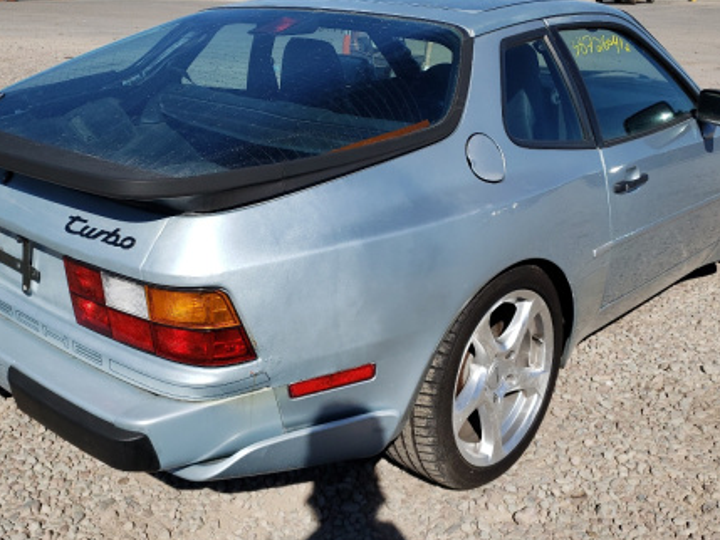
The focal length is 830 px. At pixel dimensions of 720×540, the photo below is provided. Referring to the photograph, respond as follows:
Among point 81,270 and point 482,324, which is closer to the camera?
point 81,270

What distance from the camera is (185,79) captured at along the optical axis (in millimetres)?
2819

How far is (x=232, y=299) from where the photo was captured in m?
1.90

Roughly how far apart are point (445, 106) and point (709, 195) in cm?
170

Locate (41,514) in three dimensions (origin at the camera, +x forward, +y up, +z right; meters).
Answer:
(2.54, -0.76, -0.99)

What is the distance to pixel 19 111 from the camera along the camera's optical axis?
2.58 m

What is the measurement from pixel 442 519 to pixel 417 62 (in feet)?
4.67

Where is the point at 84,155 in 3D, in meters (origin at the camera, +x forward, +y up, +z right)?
(2.14, 0.30, -0.72)

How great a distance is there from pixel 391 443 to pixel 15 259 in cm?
122

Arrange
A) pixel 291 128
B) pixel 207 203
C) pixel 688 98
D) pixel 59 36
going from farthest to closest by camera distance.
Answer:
pixel 59 36, pixel 688 98, pixel 291 128, pixel 207 203

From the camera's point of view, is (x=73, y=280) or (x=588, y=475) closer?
(x=73, y=280)

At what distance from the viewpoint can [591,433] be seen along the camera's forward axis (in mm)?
3075

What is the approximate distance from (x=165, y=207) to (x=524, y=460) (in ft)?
5.41

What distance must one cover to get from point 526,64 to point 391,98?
22.5 inches

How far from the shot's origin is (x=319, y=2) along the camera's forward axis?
3.03 metres

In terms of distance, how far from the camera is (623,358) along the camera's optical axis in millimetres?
3669

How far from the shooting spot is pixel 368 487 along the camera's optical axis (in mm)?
2731

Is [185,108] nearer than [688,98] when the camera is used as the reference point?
Yes

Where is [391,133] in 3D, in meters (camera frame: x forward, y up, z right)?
(2.30, 0.38, 0.09)

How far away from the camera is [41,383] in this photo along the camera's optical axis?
214 centimetres

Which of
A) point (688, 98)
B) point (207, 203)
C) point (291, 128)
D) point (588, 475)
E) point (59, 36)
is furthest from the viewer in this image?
point (59, 36)

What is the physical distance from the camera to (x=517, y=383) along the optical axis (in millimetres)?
2783

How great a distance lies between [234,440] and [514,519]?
1036mm
